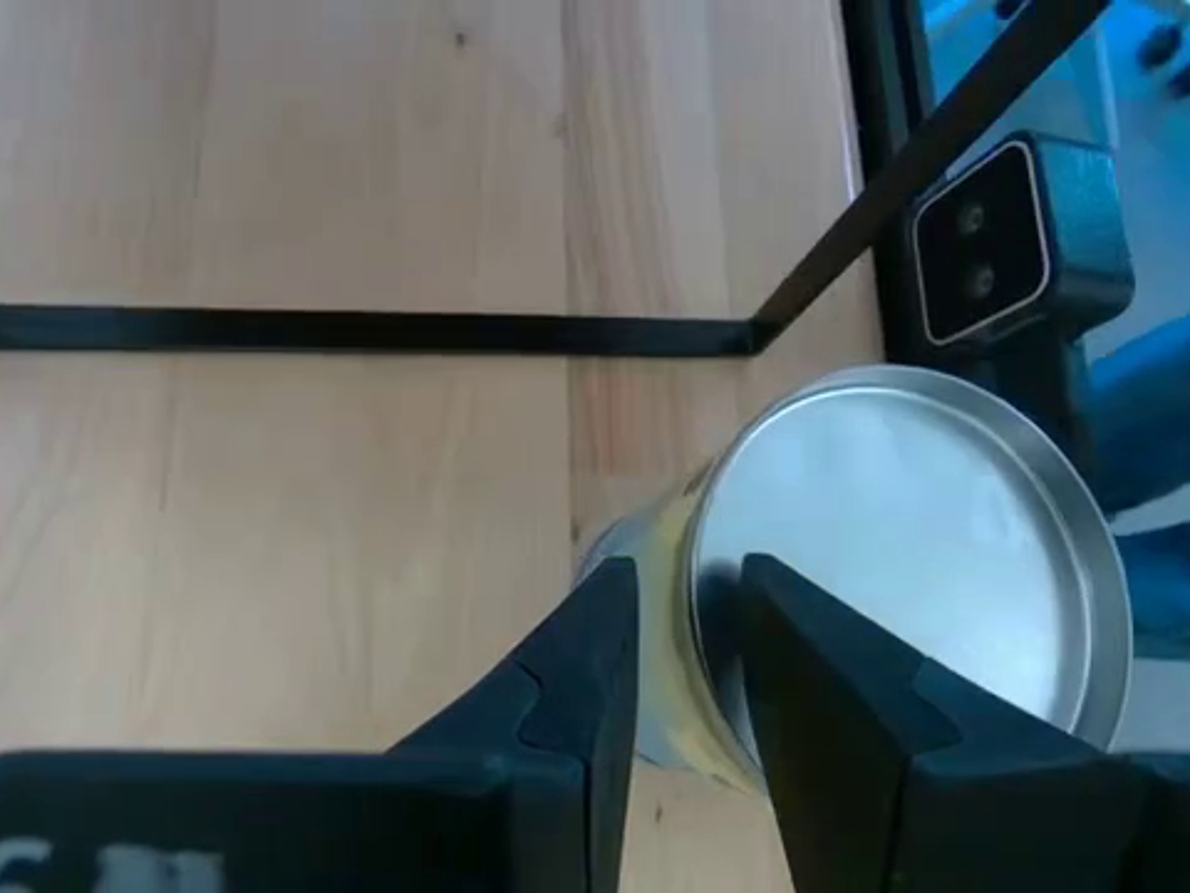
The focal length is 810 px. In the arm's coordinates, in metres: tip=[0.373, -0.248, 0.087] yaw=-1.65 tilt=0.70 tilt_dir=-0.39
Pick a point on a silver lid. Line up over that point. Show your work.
Silver lid: at (888, 482)
Where the gripper would land: (679, 596)
Offset right in the picture ≈ 0.036 m
Offset up in the picture ≈ 0.020 m
Picture right, in the arm's axes = (cos(yaw), sin(yaw)) = (cos(-1.65), sin(-1.65)) = (-0.079, -0.997)
Picture up, in the arm's axes = (-sin(yaw), cos(yaw)) = (0.997, -0.079)
Move = offset right × picture right + offset up × picture up = 0.036 × (-0.079, -0.997) + 0.020 × (0.997, -0.079) = (0.017, -0.037) m
New position = tip + move = (0.373, -0.248) + (0.017, -0.037) = (0.390, -0.285) m
Length of the move = √(0.017² + (-0.037)²) = 0.041 m
Already lined up (within 0.02 m)? 0.041 ≥ 0.02, so no
